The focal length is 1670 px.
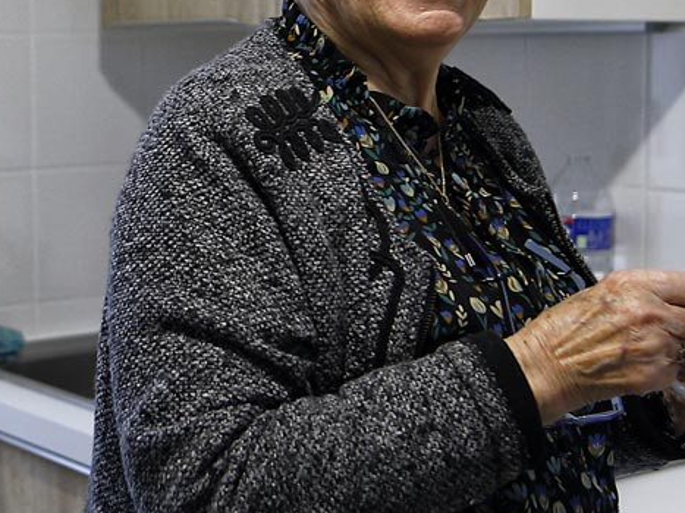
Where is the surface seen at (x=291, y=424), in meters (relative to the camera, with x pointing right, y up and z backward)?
(-0.03, -0.08, -0.85)

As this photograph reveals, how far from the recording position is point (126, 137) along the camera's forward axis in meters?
2.22

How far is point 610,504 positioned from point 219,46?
1285mm

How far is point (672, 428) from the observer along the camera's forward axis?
1.11 metres

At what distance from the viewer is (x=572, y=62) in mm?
1951

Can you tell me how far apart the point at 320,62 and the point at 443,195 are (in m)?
0.11

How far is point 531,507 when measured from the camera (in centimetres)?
102

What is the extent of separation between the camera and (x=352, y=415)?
2.80 feet

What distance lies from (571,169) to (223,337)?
1.15m

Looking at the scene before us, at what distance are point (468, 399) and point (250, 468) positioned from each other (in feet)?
0.38

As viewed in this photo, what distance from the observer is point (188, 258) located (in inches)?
34.8

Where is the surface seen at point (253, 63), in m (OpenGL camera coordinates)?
(-0.05, 0.12, -0.99)

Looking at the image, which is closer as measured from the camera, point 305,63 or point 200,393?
point 200,393

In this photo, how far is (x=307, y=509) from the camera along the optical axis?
2.76 ft

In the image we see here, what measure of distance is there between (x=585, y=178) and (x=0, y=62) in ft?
2.41

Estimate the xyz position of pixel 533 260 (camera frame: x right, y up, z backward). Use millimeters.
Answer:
(121, -2, -1096)

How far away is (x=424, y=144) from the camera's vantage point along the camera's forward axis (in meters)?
1.07

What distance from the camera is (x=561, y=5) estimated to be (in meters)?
1.62

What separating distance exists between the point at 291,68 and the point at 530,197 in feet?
0.73
